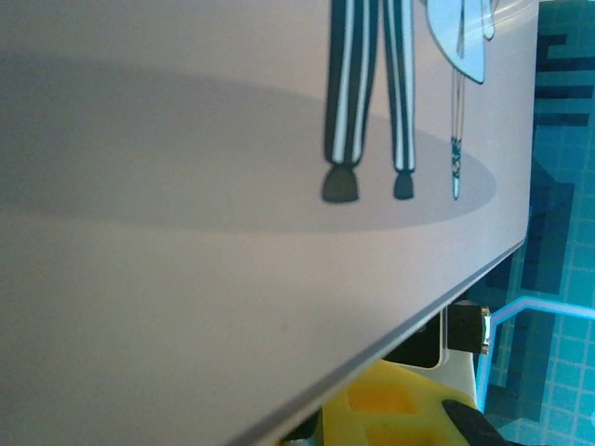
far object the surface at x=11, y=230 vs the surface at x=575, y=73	the surface at x=575, y=73
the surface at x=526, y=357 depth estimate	57.2 cm
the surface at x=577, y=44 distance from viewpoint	55.9 cm
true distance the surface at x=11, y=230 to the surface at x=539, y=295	68.6 cm
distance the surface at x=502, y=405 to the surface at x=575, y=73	54.0 cm
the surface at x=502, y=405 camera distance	58.2 cm
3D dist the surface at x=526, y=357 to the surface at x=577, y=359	6.7 cm
